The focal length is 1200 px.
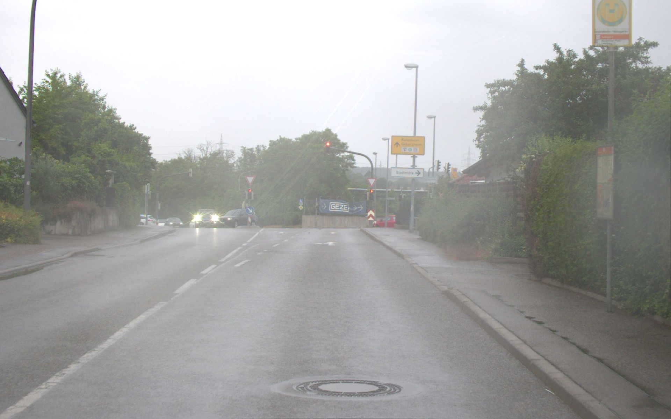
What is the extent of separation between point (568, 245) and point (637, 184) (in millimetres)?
4581

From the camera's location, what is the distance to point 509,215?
2794 cm

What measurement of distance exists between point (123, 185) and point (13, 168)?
1060 cm

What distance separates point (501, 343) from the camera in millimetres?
12026

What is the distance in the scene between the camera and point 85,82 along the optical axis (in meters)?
77.6

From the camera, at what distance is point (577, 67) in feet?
82.1

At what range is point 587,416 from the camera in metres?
7.97

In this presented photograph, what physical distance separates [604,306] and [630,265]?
0.63 metres

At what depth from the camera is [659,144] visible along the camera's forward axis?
38.2ft

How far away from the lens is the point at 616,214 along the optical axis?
13.6 metres

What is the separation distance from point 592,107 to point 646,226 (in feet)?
42.6

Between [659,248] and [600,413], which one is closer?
[600,413]

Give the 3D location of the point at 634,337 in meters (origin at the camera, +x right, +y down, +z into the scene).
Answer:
(2.90, 1.26, 11.52)

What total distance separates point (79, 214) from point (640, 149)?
29.9 m

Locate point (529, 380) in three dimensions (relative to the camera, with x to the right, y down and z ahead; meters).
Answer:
(1.59, 1.41, 9.67)

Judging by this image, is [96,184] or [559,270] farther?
[96,184]

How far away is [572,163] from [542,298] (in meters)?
2.18

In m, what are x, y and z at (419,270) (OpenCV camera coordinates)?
(1.69, 1.27, 23.51)

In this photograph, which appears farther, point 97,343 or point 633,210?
point 633,210

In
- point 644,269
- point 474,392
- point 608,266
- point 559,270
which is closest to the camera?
point 474,392

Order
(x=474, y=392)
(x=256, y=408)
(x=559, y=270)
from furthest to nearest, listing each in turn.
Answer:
(x=559, y=270) > (x=474, y=392) > (x=256, y=408)

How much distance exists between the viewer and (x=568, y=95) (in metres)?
25.2

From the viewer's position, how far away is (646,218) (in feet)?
41.0
